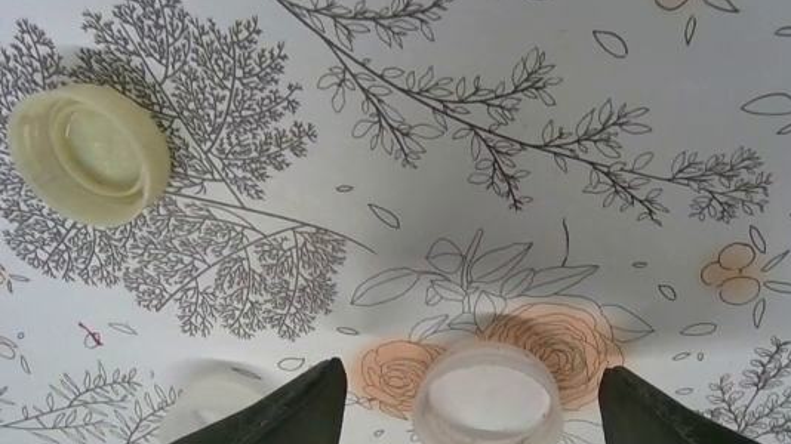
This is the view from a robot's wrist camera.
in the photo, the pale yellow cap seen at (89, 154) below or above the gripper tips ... above
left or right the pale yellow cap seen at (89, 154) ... left
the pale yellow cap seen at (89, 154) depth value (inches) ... 5
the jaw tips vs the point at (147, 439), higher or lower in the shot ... higher
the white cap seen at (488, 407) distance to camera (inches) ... 6
